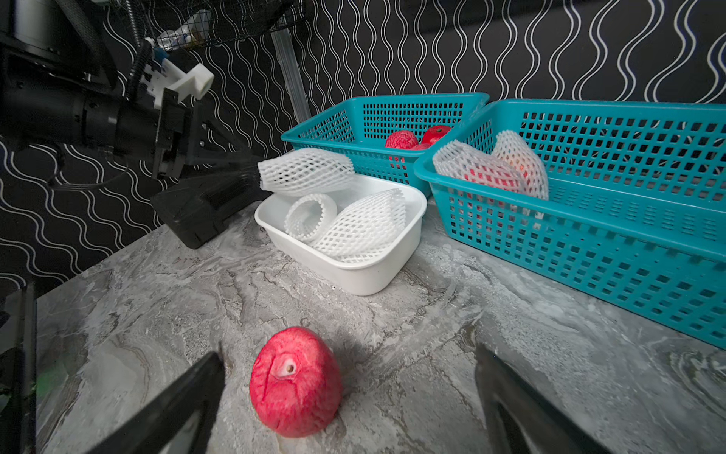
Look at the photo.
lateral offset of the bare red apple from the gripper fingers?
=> Should be 45mm to the left.
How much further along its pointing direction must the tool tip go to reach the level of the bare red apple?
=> 59mm forward.
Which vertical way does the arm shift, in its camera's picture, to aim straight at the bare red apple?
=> Nudge it down.
